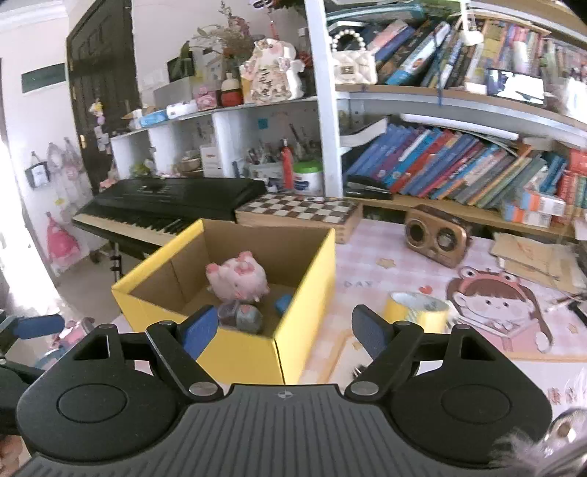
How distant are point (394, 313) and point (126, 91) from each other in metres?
1.777

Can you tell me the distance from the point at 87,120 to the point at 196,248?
2.105m

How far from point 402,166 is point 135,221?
80.0cm

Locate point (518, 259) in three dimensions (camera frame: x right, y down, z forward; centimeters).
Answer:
(49.2, 3.1, 41.5)

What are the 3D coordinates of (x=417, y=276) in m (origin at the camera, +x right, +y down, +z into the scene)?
(0.238, 0.056, 0.443)

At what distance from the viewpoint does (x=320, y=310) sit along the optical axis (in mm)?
357

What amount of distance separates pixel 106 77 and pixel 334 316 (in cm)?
202.1

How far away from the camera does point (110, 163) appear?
1.681 meters

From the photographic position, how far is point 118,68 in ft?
4.062

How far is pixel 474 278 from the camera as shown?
40.8 cm

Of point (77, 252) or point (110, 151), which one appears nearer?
point (110, 151)

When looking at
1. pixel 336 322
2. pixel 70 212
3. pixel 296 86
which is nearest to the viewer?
pixel 336 322

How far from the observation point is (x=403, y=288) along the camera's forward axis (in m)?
0.421

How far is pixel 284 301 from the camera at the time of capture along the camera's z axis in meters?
0.393

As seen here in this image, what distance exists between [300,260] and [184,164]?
0.853 metres

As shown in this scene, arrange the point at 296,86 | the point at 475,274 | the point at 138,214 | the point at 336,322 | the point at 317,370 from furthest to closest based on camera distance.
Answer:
the point at 138,214 > the point at 296,86 > the point at 475,274 > the point at 336,322 > the point at 317,370

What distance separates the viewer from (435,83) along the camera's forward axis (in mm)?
491

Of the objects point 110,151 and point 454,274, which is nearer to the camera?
point 454,274

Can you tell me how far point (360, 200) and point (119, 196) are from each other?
0.941 meters

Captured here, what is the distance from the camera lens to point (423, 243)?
0.474 meters

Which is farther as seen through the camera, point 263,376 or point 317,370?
point 317,370

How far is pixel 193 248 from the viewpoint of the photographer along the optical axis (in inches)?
17.63

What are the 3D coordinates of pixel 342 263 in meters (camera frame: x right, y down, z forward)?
(0.113, 0.035, 0.506)
